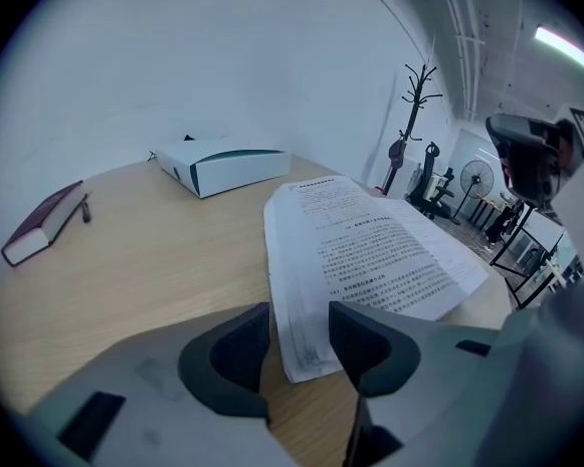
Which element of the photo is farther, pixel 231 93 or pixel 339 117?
pixel 339 117

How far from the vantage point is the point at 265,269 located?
142 mm

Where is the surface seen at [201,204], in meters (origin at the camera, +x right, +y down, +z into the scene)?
(-0.141, -0.045, 0.216)

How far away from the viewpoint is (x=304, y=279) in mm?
129

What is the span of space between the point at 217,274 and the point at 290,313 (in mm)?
73

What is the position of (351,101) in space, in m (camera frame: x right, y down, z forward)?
(0.384, -0.867, 0.763)

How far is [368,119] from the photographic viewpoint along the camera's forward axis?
922 mm

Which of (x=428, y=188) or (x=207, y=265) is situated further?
(x=428, y=188)

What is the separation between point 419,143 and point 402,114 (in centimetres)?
105.2

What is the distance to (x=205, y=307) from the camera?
0.103 metres

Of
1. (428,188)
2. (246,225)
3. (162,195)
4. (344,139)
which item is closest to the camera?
(246,225)

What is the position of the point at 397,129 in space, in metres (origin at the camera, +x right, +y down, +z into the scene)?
(1.089, -1.084, 1.181)

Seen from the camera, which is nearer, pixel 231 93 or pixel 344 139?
pixel 231 93

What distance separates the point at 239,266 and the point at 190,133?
66.7cm

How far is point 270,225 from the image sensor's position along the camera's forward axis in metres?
0.193

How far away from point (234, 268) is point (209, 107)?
0.686m

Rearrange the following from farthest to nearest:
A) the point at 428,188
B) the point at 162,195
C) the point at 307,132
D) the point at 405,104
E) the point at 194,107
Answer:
the point at 428,188 → the point at 405,104 → the point at 307,132 → the point at 194,107 → the point at 162,195

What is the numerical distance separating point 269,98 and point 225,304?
813mm

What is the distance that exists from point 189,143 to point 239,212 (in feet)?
1.094

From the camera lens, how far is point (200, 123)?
0.481m

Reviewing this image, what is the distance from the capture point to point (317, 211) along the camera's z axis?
198mm

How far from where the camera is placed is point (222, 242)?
0.530 ft

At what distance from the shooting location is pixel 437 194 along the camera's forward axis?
4.451 ft
